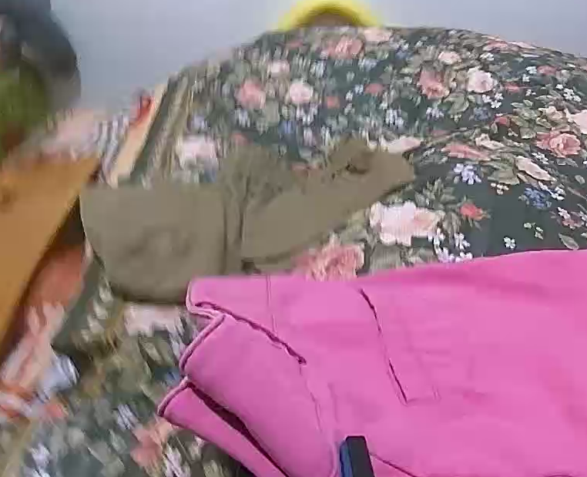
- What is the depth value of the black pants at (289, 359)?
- I can't find the black pants in this picture.
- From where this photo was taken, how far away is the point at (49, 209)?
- Maybe 61.7 centimeters.
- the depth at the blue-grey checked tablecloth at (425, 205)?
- I can't spot any blue-grey checked tablecloth.
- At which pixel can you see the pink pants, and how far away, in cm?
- (496, 393), 16.5 centimeters
